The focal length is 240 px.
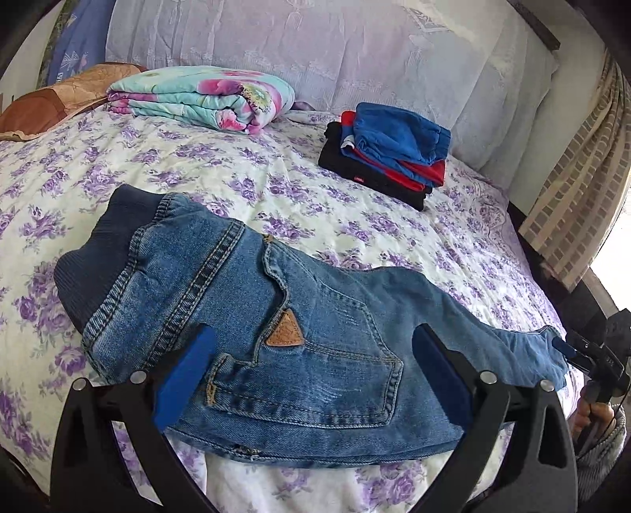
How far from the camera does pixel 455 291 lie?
29.9cm

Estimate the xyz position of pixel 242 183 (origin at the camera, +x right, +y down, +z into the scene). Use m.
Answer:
(-0.089, -0.095, 0.288)

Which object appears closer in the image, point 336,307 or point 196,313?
point 196,313

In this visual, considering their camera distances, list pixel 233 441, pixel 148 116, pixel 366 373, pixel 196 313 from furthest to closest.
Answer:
pixel 148 116 → pixel 366 373 → pixel 196 313 → pixel 233 441

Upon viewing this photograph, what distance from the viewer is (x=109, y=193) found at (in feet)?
0.591

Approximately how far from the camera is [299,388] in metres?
0.109

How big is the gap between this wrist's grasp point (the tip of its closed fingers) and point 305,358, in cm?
2.3

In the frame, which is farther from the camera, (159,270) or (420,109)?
(420,109)

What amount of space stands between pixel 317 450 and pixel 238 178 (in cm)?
29.5

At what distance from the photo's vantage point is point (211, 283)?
0.371ft

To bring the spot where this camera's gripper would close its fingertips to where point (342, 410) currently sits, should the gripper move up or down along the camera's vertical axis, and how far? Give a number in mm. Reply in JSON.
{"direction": "down", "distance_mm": 47}

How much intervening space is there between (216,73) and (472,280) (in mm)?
760

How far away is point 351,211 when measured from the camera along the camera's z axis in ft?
1.203

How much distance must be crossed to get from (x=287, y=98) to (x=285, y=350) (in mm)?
718

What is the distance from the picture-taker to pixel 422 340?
0.099m

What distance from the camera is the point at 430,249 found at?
370 millimetres

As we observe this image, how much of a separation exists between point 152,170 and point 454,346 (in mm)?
385

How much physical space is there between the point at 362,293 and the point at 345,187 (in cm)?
29.2

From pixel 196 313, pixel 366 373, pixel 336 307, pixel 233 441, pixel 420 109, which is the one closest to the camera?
pixel 233 441

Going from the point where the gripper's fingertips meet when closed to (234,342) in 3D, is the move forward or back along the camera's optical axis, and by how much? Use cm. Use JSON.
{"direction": "back", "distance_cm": 2.0}

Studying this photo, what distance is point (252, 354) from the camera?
11.2 centimetres

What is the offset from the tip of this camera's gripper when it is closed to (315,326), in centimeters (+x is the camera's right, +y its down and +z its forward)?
(0.2, 0.8, 1.9)

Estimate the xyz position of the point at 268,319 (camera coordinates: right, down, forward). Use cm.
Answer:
(-2.4, 3.3, 12.9)

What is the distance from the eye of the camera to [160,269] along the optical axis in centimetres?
9.7

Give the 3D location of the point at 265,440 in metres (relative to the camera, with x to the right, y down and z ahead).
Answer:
(-0.021, 0.081, 0.084)

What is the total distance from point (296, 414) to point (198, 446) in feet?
0.167
